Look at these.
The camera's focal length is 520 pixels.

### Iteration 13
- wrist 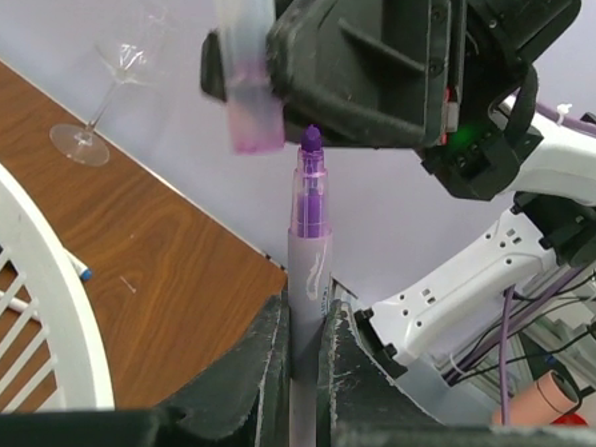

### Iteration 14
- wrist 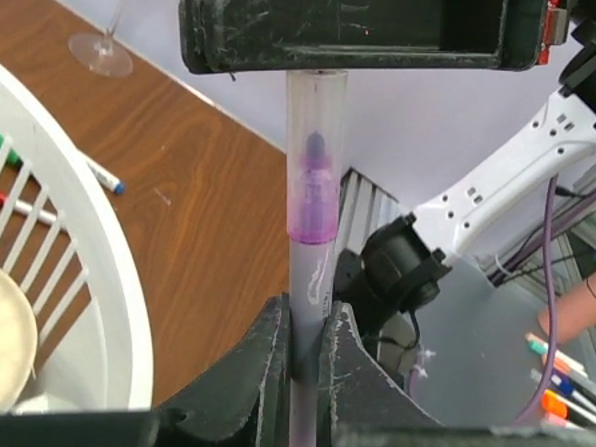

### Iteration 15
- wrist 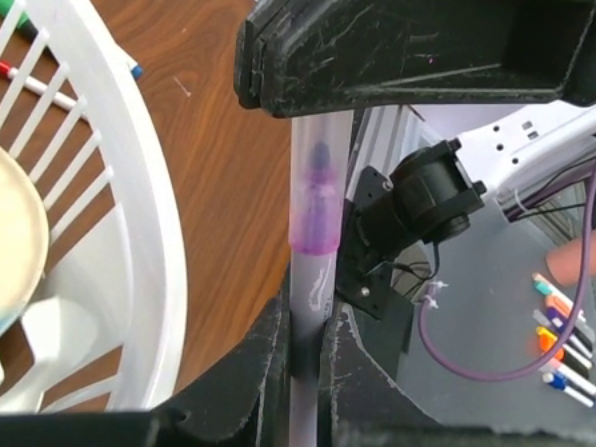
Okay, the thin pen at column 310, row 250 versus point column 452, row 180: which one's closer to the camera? The thin pen at column 310, row 250.
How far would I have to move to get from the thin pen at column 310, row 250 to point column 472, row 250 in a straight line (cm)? ~64.4 cm.
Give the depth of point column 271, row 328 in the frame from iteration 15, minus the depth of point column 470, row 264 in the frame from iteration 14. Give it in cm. -74.1 cm.
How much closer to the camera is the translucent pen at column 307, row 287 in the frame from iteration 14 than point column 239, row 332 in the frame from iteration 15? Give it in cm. 31.8 cm.
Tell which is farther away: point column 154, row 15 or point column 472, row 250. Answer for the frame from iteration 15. Point column 472, row 250.
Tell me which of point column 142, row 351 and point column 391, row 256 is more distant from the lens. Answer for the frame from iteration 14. Point column 391, row 256.
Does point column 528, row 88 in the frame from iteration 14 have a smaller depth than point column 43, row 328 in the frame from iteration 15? No.
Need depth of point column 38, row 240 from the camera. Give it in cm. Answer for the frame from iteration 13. ~35.1 cm.
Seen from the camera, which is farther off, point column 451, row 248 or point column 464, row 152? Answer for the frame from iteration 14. Point column 464, row 152.
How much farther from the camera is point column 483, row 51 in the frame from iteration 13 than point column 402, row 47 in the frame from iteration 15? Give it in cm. 17.6 cm.
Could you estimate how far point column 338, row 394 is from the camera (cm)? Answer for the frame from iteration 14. ~8.1 cm.
